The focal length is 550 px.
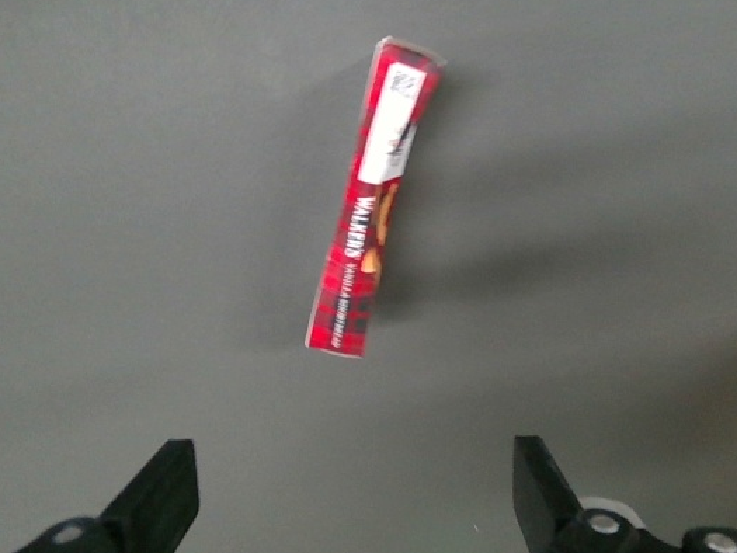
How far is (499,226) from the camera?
0.459m

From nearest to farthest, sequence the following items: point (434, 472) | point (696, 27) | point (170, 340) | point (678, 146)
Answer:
point (696, 27) < point (678, 146) < point (170, 340) < point (434, 472)

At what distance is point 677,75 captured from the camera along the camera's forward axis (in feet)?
1.350

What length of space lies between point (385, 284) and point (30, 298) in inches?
12.44

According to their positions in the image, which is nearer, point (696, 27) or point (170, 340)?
point (696, 27)

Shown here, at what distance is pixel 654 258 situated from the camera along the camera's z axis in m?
0.464

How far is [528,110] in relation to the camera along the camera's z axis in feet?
1.394

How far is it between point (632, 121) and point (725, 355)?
24.4 centimetres

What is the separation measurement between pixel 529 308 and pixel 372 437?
19.8 cm

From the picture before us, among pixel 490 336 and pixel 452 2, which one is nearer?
pixel 452 2

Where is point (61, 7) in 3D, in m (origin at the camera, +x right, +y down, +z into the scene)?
(-0.229, -0.201, 0.411)

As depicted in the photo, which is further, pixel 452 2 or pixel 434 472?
pixel 434 472

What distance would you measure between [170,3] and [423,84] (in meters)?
0.215

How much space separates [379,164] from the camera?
34.7 centimetres

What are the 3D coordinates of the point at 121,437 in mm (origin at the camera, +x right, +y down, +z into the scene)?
(-241, 157, 544)

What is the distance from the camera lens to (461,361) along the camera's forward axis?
1.656 ft

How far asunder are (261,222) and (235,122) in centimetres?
8.3

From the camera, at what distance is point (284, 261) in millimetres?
475

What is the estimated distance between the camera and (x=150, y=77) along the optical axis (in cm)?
42.6

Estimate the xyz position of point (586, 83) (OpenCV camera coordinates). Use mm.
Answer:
(171, -152, 416)

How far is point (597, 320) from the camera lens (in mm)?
486

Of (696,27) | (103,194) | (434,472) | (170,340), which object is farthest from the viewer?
(434,472)

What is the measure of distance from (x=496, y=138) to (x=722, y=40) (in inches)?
7.30
